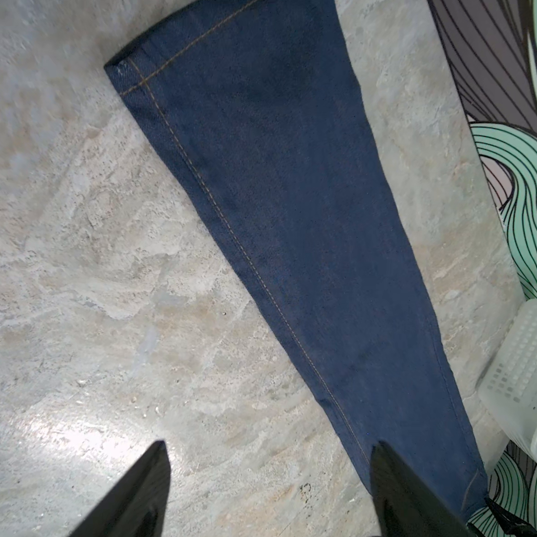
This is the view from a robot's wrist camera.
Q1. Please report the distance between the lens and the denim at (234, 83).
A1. Approx. 20.0 centimeters

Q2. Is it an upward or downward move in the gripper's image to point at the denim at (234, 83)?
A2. Up

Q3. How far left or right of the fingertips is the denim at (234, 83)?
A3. 2.3 centimeters to the left

